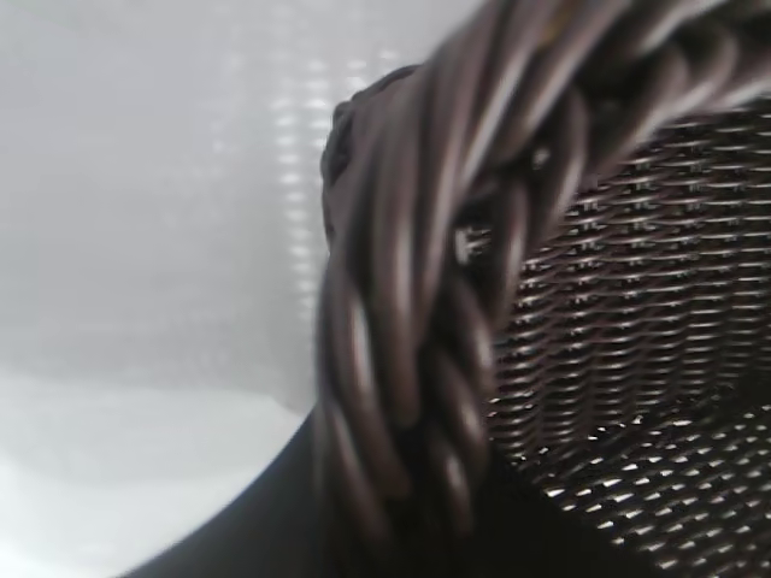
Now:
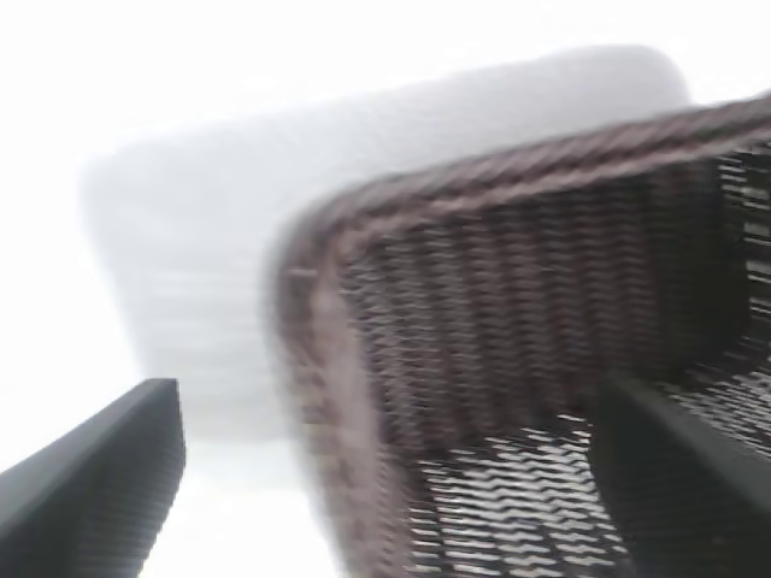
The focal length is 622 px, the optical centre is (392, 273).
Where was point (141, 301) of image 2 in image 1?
out of view
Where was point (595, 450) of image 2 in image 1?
on the gripper
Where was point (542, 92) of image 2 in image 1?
out of view
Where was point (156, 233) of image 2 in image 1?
out of view
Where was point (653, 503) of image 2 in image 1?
on the gripper
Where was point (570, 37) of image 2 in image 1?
out of view
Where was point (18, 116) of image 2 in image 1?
out of view
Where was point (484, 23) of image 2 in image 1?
out of view
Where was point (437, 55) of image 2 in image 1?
out of view
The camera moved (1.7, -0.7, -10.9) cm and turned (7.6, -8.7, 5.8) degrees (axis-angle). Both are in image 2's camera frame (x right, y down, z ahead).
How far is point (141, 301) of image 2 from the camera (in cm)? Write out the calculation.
Match in image 1: out of view, so can't triangulate
Depth ≈ 28.8 cm
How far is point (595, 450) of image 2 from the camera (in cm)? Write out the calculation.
Match in image 1: it moves with the camera, so can't triangulate
Depth ≈ 12.3 cm
